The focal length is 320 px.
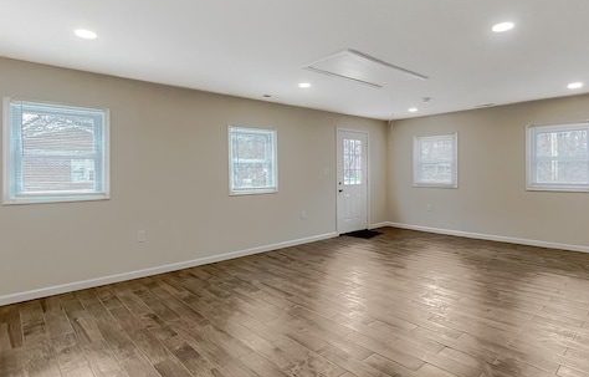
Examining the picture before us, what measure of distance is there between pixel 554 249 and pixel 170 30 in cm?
618

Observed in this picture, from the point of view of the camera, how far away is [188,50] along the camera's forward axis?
120 inches

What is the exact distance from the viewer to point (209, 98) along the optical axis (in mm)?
4663

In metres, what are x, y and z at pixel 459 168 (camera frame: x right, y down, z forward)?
(3.26, -0.40, 6.17)

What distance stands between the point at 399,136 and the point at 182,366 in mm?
6317

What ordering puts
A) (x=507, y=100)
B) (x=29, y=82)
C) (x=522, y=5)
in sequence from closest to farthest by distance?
(x=522, y=5)
(x=29, y=82)
(x=507, y=100)

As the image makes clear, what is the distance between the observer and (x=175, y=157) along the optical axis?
4379 millimetres

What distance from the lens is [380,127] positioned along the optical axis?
7.22 m

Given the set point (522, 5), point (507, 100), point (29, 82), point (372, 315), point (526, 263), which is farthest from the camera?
point (507, 100)

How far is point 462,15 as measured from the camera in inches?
89.7

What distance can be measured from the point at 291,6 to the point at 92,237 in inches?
131

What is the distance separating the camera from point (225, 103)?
4.83 metres

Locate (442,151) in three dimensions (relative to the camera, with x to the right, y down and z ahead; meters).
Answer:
(3.08, -0.78, 6.45)

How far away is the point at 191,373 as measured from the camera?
2.14 m

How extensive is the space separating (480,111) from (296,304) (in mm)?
5079

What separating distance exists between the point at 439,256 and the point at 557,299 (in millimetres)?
1704

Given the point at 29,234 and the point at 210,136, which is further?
the point at 210,136

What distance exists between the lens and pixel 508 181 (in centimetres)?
553

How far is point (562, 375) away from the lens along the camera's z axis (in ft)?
6.45

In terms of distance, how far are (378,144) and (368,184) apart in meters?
0.97

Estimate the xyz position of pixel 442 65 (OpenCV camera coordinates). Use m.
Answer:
(1.63, -1.35, 3.37)

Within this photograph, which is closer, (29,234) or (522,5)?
(522,5)

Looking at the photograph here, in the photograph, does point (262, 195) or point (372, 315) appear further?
point (262, 195)
